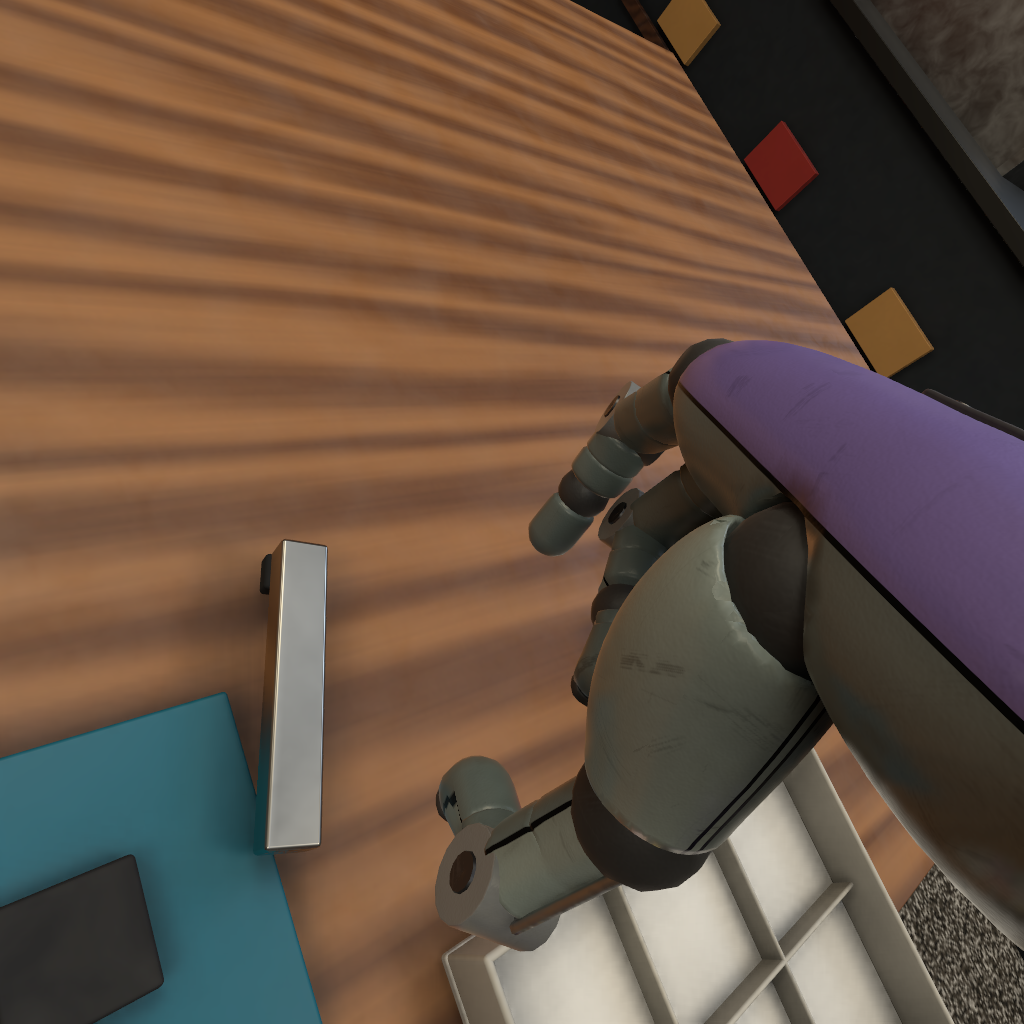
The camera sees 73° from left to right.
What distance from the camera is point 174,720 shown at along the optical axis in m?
0.278

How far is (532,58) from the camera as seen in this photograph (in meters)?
0.812

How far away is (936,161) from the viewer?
172.7 centimetres

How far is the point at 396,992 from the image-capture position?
29.4cm

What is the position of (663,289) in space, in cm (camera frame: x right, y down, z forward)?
(16.1, -23.6, 73.0)

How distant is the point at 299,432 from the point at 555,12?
837 millimetres

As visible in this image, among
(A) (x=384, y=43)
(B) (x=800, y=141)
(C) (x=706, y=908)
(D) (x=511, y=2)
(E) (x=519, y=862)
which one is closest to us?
(E) (x=519, y=862)

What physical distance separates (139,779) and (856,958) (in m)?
0.446

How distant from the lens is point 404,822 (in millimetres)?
328

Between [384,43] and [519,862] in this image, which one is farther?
[384,43]

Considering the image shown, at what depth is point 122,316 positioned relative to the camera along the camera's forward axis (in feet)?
1.201

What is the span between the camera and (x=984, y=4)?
181.2cm

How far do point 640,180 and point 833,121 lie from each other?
4.800ft

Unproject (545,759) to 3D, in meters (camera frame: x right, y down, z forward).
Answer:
(0.019, 0.140, 0.387)

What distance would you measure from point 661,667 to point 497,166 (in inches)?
26.29

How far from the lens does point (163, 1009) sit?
0.775 feet

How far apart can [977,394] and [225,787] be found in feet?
6.502

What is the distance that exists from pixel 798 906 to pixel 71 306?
0.547 m

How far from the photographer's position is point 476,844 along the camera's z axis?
0.122 meters

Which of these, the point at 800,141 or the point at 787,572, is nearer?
the point at 787,572

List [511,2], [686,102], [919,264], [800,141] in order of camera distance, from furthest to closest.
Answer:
[800,141]
[919,264]
[686,102]
[511,2]

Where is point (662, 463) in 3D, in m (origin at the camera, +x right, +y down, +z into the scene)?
(0.128, -0.041, 0.583)

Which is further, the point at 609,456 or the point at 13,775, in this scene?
the point at 13,775
